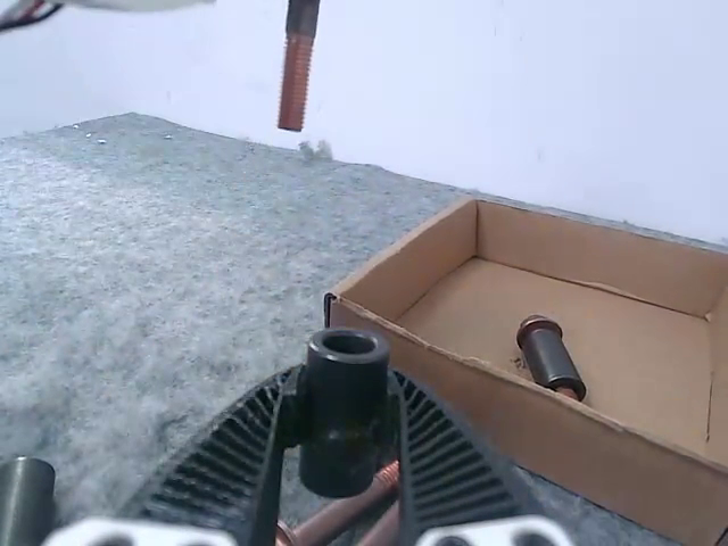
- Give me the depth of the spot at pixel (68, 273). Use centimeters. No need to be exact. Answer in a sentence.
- In this image, the depth of the spot at pixel (68, 273) is roughly 31 centimeters.
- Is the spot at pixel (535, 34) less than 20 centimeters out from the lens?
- no
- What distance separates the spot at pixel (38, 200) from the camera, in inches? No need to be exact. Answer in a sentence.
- Measured from the camera, the spot at pixel (38, 200) is 16 inches away.
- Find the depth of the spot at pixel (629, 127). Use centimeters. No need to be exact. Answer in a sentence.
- In this image, the depth of the spot at pixel (629, 127) is roughly 39 centimeters.
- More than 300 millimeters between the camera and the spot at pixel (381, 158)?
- yes
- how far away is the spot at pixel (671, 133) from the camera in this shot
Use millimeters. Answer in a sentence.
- The distance from the camera to the spot at pixel (671, 133) is 382 millimeters.
